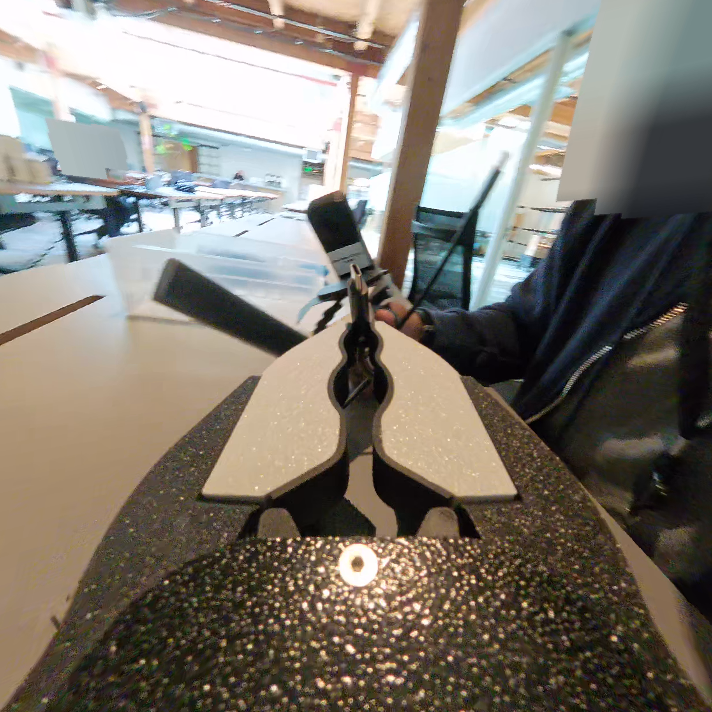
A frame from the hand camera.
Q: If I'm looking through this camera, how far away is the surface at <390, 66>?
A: Roughly 13.1 feet from the viewpoint.
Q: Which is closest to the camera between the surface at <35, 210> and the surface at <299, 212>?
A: Should be the surface at <35, 210>.
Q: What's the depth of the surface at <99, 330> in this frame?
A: I'd say 1.3 feet.
